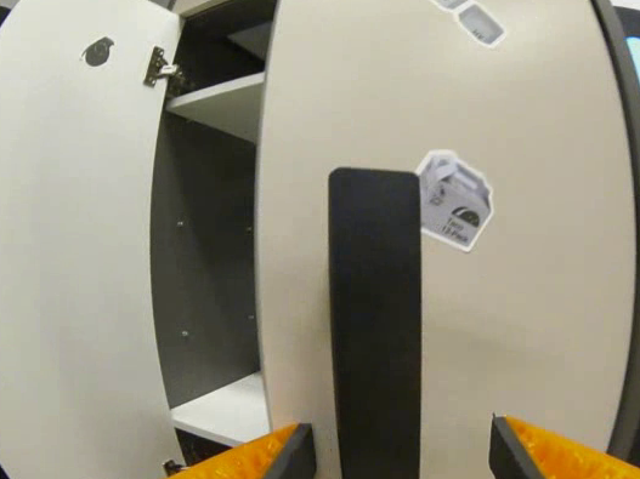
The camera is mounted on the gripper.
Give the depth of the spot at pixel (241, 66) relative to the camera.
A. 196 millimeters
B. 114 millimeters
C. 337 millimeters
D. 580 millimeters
D
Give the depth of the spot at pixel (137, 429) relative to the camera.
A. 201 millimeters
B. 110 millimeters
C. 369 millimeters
C
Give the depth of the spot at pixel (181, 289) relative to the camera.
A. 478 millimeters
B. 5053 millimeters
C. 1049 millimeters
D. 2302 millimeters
A
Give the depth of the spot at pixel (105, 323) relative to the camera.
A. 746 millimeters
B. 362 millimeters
B
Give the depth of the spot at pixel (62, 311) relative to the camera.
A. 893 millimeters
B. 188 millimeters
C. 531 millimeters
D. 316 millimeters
D
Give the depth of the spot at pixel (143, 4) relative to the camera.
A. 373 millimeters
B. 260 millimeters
A
